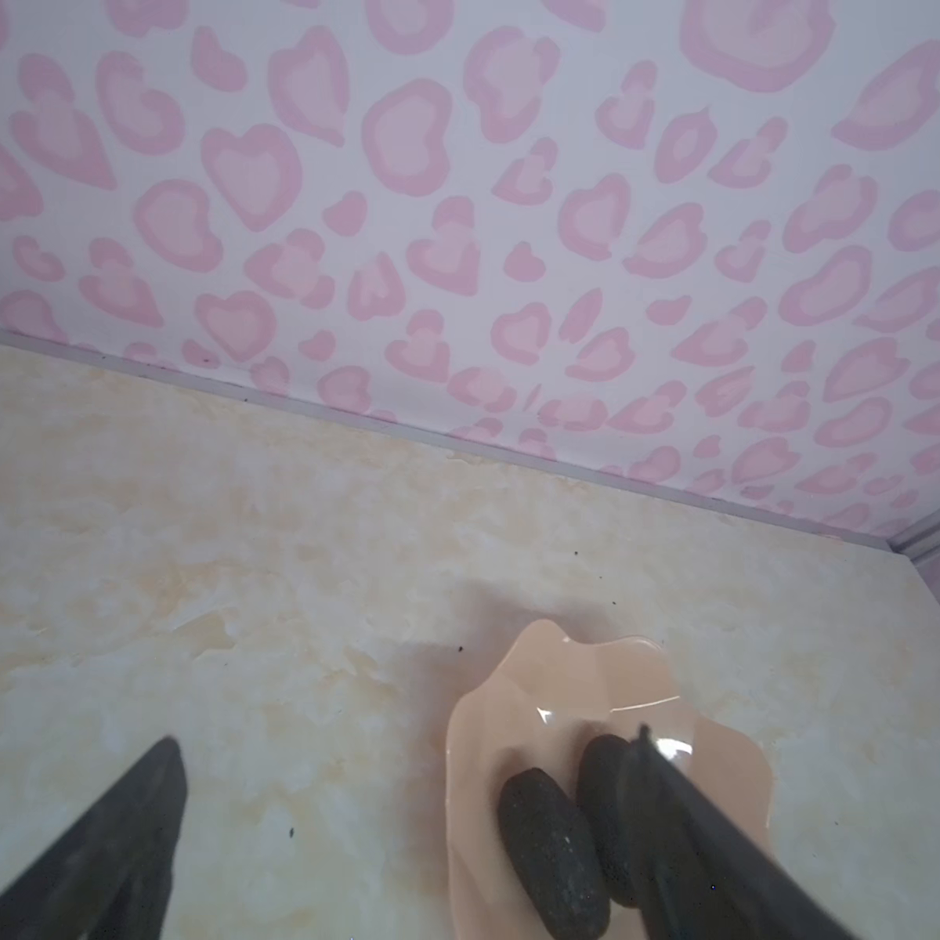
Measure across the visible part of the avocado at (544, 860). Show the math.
Real size ≈ 4.9 cm
Opposite edges: (515, 872), (592, 843)
Size in the image = √((592 − 515)² + (872 − 843)²) = 82 px
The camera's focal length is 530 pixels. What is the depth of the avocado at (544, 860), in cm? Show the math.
Depth = focal length × real size ÷ size in the image = 530 × 4.9 ÷ 82 = 31.7 cm
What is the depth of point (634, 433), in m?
0.593
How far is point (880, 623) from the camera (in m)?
0.594
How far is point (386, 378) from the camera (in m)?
0.541
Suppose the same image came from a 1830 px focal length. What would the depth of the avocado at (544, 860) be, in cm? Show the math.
Depth = focal length × real size ÷ size in the image = 1830 × 4.9 ÷ 82 = 109.4 cm
